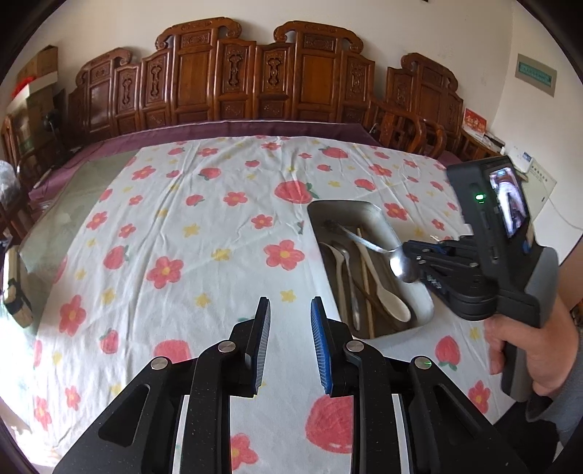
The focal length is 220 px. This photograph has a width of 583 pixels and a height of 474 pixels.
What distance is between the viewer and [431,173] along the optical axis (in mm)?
606

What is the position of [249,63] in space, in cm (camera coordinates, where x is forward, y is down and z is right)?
(90.8, -101.3, -22.7)

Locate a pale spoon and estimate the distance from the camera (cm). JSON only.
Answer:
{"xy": [391, 303], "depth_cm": 26.0}

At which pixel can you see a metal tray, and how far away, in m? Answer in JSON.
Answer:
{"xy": [379, 213], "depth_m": 0.325}

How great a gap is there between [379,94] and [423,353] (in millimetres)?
1459

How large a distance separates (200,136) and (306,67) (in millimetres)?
710

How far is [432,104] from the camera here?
1079 millimetres

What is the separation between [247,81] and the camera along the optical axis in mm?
971

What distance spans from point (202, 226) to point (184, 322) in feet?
0.538

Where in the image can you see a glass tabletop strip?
(72, 219)

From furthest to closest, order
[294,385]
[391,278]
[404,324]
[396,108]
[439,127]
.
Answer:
1. [396,108]
2. [439,127]
3. [391,278]
4. [404,324]
5. [294,385]

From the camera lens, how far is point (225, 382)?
0.208ft

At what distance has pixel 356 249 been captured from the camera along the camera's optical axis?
0.335 meters

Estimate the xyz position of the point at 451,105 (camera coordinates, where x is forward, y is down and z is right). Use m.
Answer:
(1.069, -1.039, 1.173)

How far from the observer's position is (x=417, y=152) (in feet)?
2.561

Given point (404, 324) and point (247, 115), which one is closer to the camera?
point (404, 324)

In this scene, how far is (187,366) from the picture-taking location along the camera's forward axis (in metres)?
0.070

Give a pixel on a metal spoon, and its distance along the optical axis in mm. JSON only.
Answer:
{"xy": [364, 242], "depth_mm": 321}

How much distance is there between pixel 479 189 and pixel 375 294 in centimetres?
21.0

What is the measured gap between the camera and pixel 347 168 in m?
0.520
